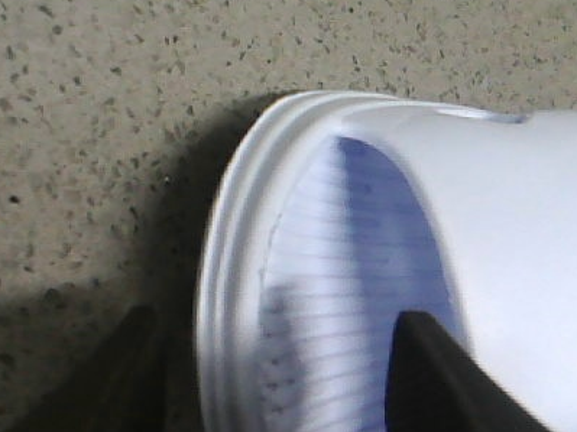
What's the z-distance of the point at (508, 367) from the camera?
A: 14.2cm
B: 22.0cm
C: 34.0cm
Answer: A
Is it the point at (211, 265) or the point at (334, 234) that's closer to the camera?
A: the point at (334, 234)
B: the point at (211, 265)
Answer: B
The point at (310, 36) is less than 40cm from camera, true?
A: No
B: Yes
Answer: B
